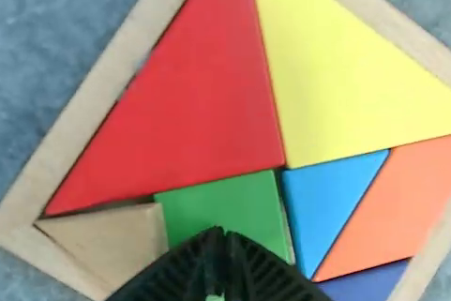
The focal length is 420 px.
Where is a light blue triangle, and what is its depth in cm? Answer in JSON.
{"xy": [330, 203], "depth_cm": 12.6}
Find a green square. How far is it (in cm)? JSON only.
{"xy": [223, 203], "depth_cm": 12.2}
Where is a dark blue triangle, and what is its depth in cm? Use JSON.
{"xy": [363, 296], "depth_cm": 13.1}
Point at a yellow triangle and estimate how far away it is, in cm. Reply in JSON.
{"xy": [344, 77], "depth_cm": 12.6}
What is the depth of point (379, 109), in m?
0.13
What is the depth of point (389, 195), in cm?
13.0
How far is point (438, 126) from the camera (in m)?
0.13
